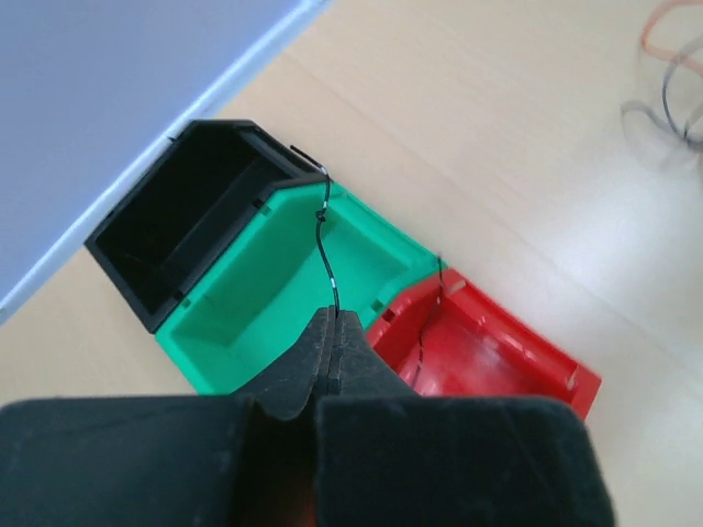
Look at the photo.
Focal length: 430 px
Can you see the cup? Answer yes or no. No.
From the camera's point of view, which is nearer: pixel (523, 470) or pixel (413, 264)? Pixel (523, 470).
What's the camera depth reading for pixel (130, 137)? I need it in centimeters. 46.5 centimetres.
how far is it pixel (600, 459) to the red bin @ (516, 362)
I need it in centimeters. 7.5 centimetres.
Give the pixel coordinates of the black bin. (165, 236)
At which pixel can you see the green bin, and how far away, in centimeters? (264, 296), 36.1 centimetres
